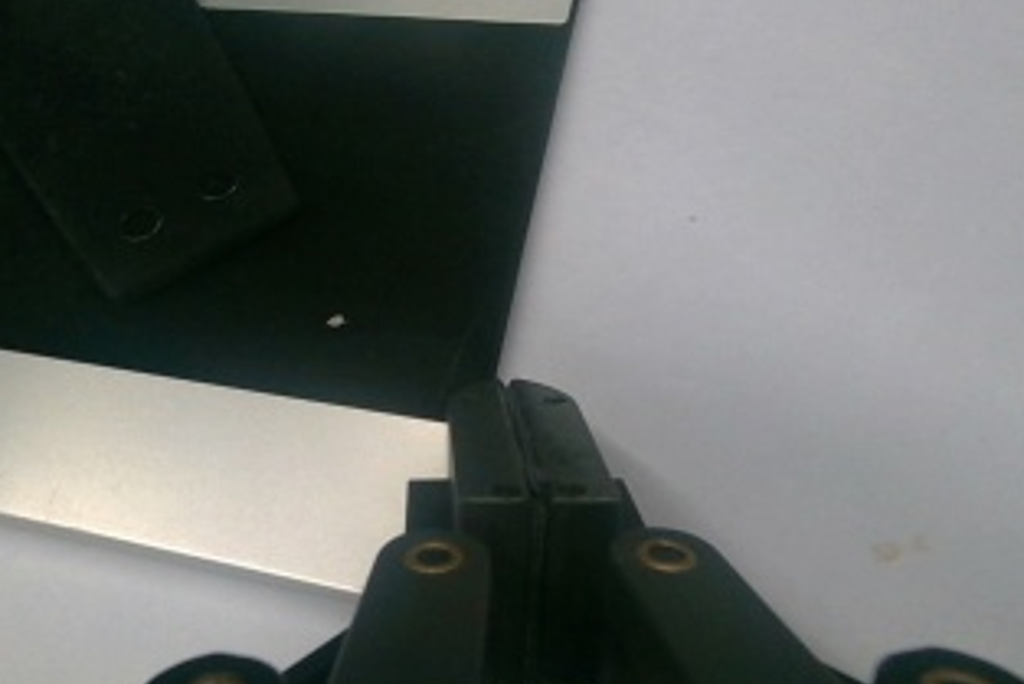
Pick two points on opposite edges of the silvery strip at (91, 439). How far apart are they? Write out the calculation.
Actual size ≈ 2.7 cm
Endpoints: (77, 527), (103, 368)
Apparent size = √((103 − 77)² + (527 − 368)²) = 161 px
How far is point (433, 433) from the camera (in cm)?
9.7
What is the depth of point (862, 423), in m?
0.112
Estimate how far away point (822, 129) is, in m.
0.143
